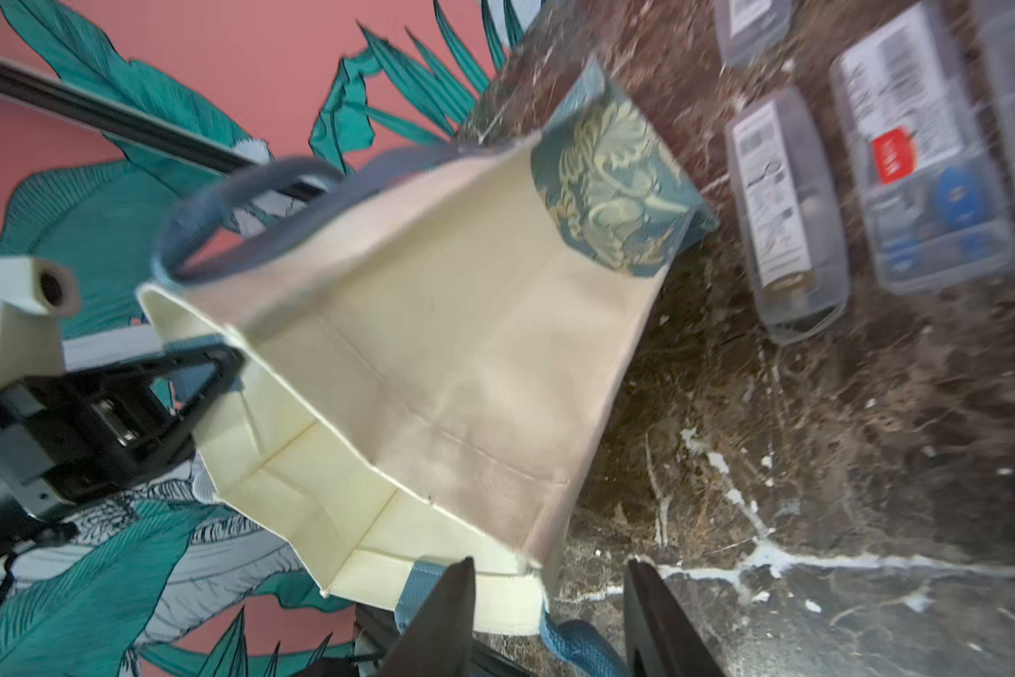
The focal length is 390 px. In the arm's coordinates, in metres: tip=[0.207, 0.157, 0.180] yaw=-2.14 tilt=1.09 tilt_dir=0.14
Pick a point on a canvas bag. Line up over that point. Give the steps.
Canvas bag: pixel (434, 314)
Where the gripper would land: (810, 523)
Offset right in the image ≈ -0.067 m
Offset up in the image ≈ 0.081 m
Image right, in the arm's axes = (cos(yaw), sin(yaw)) = (cos(-2.14), sin(-2.14)) = (-0.539, -0.842)
Image up, in the arm's axes = (-sin(yaw), cos(yaw)) = (0.842, -0.539)
Move = offset right × image right + offset up × image up = -0.067 × (-0.539, -0.842) + 0.081 × (0.842, -0.539) = (0.104, 0.013) m
Goal = tip + move = (0.207, 0.157) + (0.104, 0.013) = (0.311, 0.170) m
Length of the move = √(0.104² + 0.013²) = 0.105 m
Lined up already (within 0.02 m)? 0.105 ≥ 0.02, so no
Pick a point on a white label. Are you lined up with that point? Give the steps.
White label: pixel (779, 238)
Where the gripper would land: (810, 523)
Offset right in the image ≈ 0.014 m, after correcting for the viewing angle (in raw pixels, the point is left of the landing spot)
Offset up in the image ≈ 0.138 m
Image right, in the arm's axes = (cos(yaw), sin(yaw)) = (cos(-2.14), sin(-2.14)) = (-0.539, -0.842)
Image up, in the arm's axes = (-sin(yaw), cos(yaw)) = (0.842, -0.539)
Move = offset right × image right + offset up × image up = 0.014 × (-0.539, -0.842) + 0.138 × (0.842, -0.539) = (0.109, -0.086) m
Goal = tip + move = (0.207, 0.157) + (0.109, -0.086) = (0.316, 0.071) m
Length of the move = √(0.109² + (-0.086)²) = 0.139 m
Lined up (within 0.02 m)? 0.139 ≥ 0.02, so no
